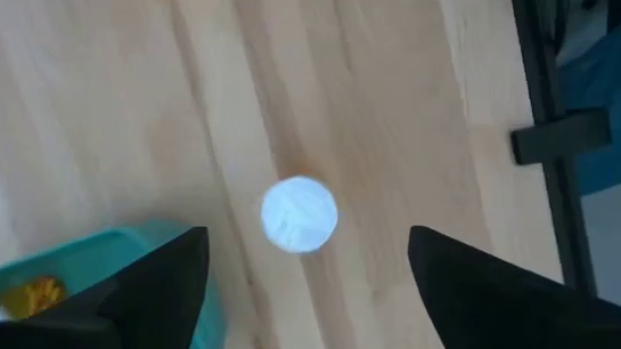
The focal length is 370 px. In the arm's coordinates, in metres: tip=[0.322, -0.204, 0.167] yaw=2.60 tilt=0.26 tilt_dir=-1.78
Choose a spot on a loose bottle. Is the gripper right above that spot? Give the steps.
Loose bottle: pixel (300, 213)
Spot straight below the gripper: (312, 195)
Offset right in the picture ≈ -0.007 m
Offset up in the picture ≈ -0.011 m
Picture right, in the arm's axes = (cos(yaw), sin(yaw)) = (cos(2.60), sin(2.60)) = (-0.857, 0.516)
Picture up, in the arm's axes = (-sin(yaw), cos(yaw)) = (-0.516, -0.857)
Move = offset right · picture right + offset up · picture up = -0.007 · (-0.857, 0.516) + (-0.011) · (-0.516, -0.857) = (0.012, 0.006) m
Target = tip + move = (0.322, -0.204) + (0.012, 0.006) = (0.334, -0.198) m
Length of the move = √(0.012² + 0.006²) = 0.013 m
Lined up (within 0.02 m)? 0.013 < 0.02, so yes
